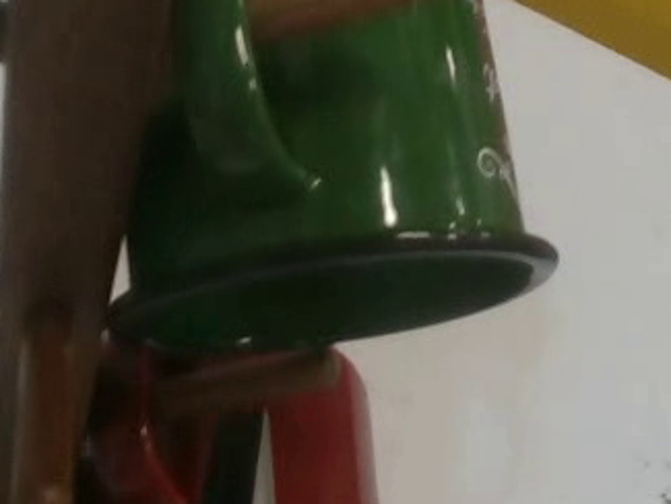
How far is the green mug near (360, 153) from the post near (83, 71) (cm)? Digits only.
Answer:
5.3
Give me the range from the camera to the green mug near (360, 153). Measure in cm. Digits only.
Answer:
22.2
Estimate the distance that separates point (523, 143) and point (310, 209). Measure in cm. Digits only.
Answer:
39.3
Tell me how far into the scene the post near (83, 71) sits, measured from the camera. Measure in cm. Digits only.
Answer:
19.4
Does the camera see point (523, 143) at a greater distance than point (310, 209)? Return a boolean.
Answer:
true
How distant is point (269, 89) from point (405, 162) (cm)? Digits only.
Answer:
2.8
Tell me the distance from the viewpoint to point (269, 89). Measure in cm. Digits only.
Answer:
22.2
